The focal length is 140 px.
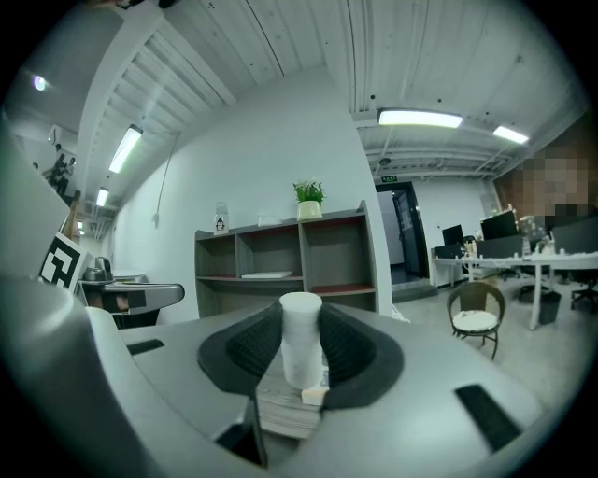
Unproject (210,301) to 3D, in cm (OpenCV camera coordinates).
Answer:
(-52.9, 37.1, 69.4)

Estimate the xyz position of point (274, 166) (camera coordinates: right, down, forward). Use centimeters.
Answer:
(-15.6, -39.9, 73.8)

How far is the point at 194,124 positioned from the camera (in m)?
1.178

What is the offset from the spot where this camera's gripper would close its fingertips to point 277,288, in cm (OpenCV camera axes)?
(-10.7, 19.3, 53.6)

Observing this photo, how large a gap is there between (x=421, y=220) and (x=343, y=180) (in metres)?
3.137

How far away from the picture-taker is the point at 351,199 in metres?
0.610

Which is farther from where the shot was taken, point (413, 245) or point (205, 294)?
point (413, 245)

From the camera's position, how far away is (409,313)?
1.779 metres

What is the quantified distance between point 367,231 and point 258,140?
87.6 centimetres

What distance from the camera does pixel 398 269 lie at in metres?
3.214

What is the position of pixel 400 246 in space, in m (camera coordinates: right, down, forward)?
(2.586, 0.230, 3.267)

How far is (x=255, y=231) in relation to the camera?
0.586 meters

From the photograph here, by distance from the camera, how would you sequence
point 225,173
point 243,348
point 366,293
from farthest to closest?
1. point 225,173
2. point 366,293
3. point 243,348

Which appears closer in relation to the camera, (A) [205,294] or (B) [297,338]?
(B) [297,338]

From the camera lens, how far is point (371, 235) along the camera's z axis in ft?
1.535

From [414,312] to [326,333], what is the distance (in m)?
2.686

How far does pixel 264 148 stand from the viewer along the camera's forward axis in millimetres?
776

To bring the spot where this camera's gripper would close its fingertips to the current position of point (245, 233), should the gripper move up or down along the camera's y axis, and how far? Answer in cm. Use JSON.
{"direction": "up", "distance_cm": 6.8}

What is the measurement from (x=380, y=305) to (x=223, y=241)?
0.816 meters

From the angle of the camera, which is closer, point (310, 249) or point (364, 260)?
point (364, 260)

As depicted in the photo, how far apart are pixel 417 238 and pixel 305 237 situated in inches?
132.79

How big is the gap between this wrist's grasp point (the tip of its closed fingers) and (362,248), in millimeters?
529

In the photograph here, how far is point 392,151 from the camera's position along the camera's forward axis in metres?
1.899

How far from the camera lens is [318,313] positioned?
0.103 metres

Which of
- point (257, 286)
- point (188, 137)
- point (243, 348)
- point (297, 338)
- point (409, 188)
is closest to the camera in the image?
point (243, 348)

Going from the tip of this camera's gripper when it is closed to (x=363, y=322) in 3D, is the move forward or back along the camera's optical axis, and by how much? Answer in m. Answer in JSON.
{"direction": "back", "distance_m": 0.033}

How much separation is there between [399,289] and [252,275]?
3.028 meters
